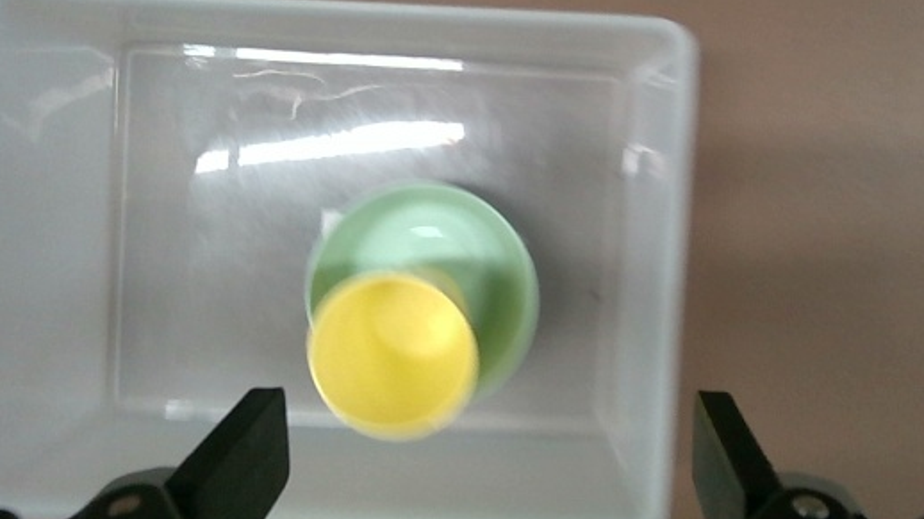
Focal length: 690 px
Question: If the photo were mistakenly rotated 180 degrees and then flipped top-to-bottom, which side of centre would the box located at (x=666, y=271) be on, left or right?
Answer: left

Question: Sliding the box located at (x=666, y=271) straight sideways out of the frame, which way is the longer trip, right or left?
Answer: left

